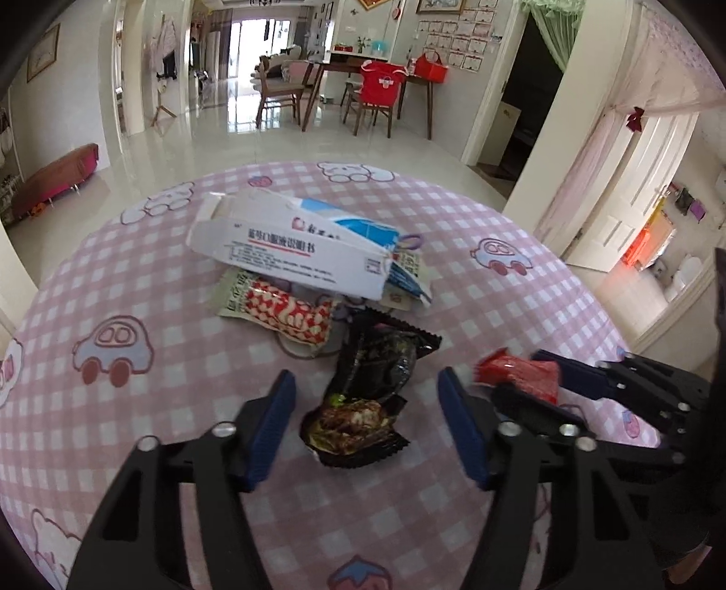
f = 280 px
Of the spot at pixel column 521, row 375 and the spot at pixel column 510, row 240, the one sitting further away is the spot at pixel column 510, row 240.
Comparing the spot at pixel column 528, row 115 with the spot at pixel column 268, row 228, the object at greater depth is the spot at pixel column 528, row 115.
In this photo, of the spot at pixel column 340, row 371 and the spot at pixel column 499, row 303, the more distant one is the spot at pixel column 499, row 303.
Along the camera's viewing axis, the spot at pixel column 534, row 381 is 12.3 centimeters out.
